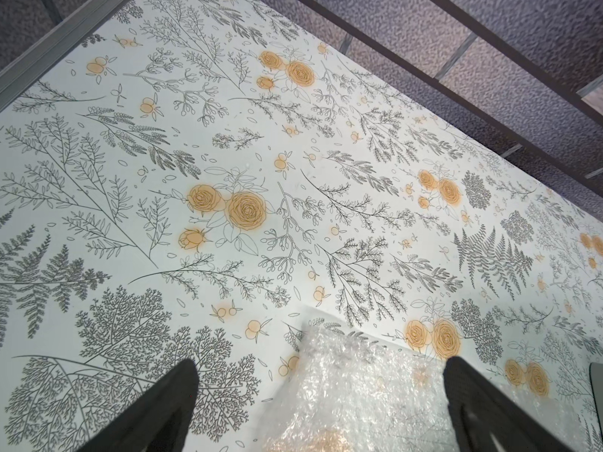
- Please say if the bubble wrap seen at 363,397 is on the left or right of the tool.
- Right
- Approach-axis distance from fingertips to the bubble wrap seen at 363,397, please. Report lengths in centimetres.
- Approx. 8.0 centimetres
